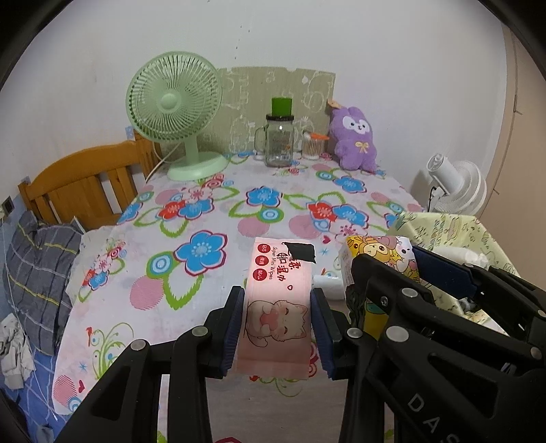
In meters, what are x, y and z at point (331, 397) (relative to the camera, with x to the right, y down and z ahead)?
(0.055, 0.155, 0.156)

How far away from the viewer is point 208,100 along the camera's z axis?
1.132 ft

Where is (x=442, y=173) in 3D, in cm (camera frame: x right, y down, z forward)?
(60.1, -23.4, 55.2)

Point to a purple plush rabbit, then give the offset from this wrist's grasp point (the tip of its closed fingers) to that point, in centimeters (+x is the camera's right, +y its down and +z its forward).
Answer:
[354,140], offset (22.2, -30.7, 38.1)

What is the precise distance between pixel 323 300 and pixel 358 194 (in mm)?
397

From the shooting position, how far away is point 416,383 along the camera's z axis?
3.2cm

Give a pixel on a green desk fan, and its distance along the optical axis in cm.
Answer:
(176, 115), 33.7 cm

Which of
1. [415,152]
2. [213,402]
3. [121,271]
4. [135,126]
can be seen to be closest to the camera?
[213,402]

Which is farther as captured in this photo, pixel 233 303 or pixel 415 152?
pixel 415 152

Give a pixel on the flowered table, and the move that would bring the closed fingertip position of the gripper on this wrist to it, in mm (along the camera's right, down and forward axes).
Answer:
(205, 210), offset (-133, -87, 251)

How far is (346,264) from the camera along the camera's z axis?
12.3 centimetres

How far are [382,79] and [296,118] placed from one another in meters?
0.343

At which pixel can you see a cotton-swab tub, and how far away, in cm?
(312, 144), 55.6 cm

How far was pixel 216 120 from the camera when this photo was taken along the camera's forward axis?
1.797ft

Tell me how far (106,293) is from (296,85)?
67.8cm

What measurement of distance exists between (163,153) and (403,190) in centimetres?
73.8

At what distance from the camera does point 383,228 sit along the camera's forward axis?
0.353 metres

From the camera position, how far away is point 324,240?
32.5 cm

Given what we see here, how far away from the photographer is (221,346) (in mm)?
72

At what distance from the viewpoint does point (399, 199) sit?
442 millimetres

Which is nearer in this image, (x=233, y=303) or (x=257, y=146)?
(x=233, y=303)
